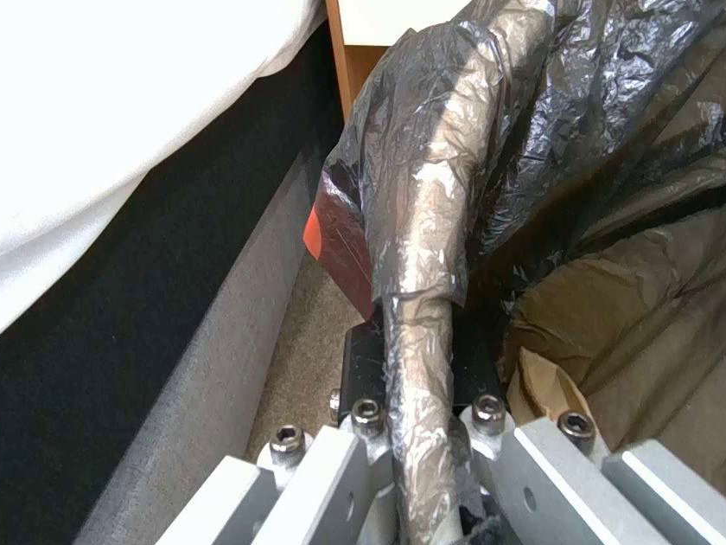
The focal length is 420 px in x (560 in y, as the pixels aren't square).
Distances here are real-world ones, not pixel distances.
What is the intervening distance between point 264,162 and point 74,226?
0.221 metres

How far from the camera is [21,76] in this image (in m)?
0.187

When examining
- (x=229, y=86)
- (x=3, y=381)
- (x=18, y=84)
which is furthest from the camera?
(x=229, y=86)

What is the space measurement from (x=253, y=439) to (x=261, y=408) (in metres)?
0.030

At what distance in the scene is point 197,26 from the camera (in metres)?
0.275

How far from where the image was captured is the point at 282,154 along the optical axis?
45.9 centimetres

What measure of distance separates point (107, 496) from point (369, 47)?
15.32 inches

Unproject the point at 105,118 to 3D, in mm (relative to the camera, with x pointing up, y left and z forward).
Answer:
(58, 131, 216)

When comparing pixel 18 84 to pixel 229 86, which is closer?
pixel 18 84

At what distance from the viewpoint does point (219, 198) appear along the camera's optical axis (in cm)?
36.9

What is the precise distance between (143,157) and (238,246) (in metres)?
0.177

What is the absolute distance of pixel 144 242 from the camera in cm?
29.5

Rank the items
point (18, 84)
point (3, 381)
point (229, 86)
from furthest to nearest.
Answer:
point (229, 86)
point (3, 381)
point (18, 84)

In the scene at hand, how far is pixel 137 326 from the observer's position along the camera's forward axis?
30.6 cm

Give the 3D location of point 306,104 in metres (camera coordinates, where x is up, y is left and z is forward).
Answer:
(0.146, 0.065, 0.492)

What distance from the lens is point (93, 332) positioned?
10.61 inches

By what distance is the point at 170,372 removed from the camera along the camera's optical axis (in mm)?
356

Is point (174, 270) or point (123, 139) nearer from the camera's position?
point (123, 139)

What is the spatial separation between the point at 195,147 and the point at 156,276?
0.256 ft

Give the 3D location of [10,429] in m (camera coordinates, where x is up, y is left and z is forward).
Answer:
(-0.064, 0.191, 0.230)

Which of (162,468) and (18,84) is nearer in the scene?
(18,84)

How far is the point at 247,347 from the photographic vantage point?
0.479 m

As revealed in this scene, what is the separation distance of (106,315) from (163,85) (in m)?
0.117
